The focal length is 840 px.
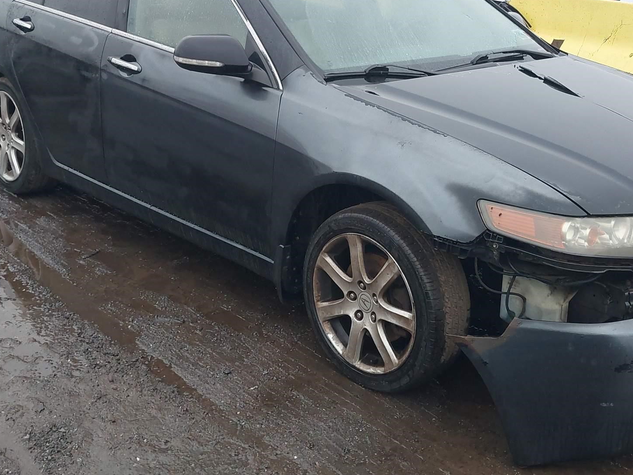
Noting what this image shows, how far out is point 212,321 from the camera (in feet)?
13.1

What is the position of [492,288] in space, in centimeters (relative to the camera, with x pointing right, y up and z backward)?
(63, -18, -298)

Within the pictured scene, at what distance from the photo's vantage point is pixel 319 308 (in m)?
3.48

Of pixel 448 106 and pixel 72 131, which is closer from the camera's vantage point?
pixel 448 106

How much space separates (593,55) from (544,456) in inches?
302

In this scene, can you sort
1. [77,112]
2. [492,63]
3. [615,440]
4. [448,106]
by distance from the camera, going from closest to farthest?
[615,440] → [448,106] → [492,63] → [77,112]

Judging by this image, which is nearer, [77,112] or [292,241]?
[292,241]

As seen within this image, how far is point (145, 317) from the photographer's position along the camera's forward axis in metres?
4.04

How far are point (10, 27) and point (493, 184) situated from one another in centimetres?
349

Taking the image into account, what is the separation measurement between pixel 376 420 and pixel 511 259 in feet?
2.86

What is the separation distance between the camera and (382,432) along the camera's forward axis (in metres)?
3.16

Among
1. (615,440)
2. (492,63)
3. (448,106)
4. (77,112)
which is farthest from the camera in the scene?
(77,112)

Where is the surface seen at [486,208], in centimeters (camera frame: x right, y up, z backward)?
(58, 10, -282)

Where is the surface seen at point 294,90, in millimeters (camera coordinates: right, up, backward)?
(-89, 611, -3468)

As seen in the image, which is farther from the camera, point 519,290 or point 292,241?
point 292,241

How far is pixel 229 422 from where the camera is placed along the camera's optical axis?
3249mm

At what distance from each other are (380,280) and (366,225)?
216 mm

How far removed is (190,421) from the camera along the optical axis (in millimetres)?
3267

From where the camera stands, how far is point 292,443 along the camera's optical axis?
10.2 feet

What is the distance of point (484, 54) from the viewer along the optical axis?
3.93 m

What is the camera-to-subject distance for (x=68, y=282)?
14.5ft

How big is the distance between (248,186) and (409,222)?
88cm

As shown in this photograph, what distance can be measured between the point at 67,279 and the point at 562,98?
8.63ft
